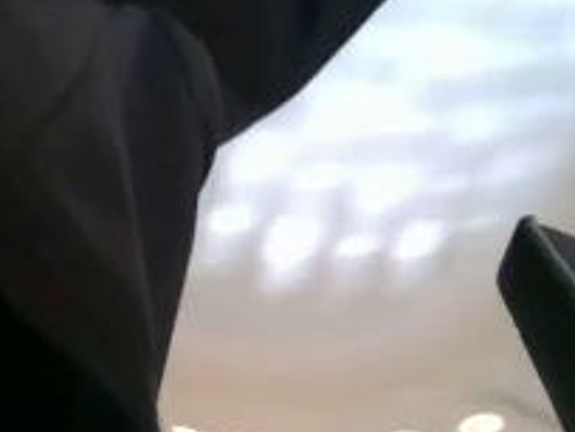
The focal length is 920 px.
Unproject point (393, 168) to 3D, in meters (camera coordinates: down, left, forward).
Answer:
(-0.021, -0.045, 0.435)

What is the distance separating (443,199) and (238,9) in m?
0.131

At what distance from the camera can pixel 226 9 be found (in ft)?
1.246

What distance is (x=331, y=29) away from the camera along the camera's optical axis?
0.405 m

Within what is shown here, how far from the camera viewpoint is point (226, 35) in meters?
0.381

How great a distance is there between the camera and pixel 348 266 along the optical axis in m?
0.431

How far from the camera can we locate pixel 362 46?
426mm

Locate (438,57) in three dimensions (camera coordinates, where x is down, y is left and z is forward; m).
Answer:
(-0.069, -0.064, 0.437)

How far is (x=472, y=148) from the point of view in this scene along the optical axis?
0.445 metres

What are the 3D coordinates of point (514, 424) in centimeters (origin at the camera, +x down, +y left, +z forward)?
(8.0, -8.4, 36.6)

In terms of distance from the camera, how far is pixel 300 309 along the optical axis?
16.85 inches

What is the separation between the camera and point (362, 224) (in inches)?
17.01

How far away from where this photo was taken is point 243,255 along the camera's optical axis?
422 millimetres

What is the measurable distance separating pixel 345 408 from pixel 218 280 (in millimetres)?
80
